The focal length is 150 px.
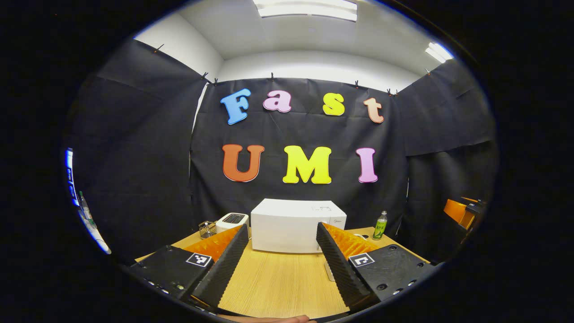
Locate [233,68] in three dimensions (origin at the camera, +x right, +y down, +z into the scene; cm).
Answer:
(-59.4, -125.8, 122.4)

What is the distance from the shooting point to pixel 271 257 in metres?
0.484

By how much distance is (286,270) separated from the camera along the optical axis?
399mm

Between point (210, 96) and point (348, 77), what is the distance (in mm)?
1297

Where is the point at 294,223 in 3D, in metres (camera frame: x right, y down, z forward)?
(0.037, 0.261, 0.517)

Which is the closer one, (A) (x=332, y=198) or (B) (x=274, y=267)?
(B) (x=274, y=267)

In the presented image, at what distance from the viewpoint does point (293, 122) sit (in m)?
1.011

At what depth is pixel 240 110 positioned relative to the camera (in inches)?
40.30

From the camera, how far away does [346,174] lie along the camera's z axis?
936mm

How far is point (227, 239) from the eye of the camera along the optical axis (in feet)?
0.350

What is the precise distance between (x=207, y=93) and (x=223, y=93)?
157mm

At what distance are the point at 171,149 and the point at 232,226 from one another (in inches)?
28.26

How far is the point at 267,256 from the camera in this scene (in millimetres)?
487

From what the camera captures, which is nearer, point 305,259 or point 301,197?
point 305,259

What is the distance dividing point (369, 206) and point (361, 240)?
1.002m

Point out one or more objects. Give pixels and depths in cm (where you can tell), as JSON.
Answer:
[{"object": "wooden table", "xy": [278, 282]}, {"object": "white toaster", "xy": [232, 221], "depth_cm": 57.4}, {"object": "small wire basket", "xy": [207, 229]}, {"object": "white microwave oven", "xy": [291, 225], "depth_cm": 51.7}]

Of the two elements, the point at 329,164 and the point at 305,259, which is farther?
the point at 329,164

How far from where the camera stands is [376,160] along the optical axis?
36.33 inches
